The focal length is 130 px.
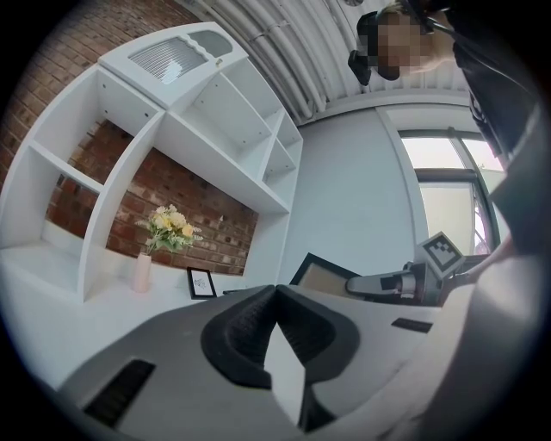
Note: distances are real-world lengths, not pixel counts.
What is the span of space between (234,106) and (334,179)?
875mm

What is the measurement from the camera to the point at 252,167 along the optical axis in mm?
566

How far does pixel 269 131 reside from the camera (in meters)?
0.58

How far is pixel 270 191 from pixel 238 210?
12.77 inches

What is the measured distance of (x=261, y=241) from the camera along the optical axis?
2.505 feet

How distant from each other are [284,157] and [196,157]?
50.2 centimetres

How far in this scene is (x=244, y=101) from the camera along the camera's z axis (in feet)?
1.45

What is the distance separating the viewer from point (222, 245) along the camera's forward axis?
0.72 m

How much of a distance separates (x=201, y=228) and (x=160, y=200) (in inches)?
9.59

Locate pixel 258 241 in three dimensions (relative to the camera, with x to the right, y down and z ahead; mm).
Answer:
(-97, 130, 775)

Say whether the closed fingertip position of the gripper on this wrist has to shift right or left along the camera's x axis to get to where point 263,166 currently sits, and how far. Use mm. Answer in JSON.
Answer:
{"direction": "left", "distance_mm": 56}

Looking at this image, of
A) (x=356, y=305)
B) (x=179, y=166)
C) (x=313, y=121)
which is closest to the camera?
(x=356, y=305)

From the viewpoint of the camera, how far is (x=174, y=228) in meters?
0.36

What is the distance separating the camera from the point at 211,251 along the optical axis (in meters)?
0.67

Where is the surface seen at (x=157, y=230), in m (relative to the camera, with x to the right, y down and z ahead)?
(-0.376, 0.033, 0.332)

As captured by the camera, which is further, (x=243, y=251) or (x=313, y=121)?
(x=313, y=121)

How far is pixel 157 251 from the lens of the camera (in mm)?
444

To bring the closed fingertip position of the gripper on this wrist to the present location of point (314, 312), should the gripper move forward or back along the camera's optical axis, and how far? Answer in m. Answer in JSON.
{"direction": "back", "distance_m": 0.052}

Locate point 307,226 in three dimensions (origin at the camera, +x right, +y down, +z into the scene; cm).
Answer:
(25.3, 5.3, 97.8)

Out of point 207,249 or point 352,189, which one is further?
point 352,189

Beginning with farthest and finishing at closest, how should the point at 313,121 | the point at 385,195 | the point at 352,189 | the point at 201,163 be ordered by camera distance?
the point at 313,121 > the point at 352,189 > the point at 385,195 > the point at 201,163

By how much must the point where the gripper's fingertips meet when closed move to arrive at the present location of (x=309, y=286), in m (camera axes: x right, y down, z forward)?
(0.052, 0.061, 0.096)

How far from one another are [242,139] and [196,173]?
33.1 cm

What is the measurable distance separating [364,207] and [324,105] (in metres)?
1.24

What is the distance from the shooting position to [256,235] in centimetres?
80.1

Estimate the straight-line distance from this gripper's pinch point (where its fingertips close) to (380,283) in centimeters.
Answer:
15.8

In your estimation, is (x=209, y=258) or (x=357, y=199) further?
(x=357, y=199)
